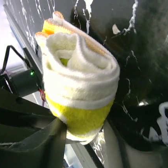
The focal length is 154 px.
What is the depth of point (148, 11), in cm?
6.8
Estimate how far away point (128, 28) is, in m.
0.082
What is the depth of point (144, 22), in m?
0.072
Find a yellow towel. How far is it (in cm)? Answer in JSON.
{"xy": [77, 78], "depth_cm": 9.1}
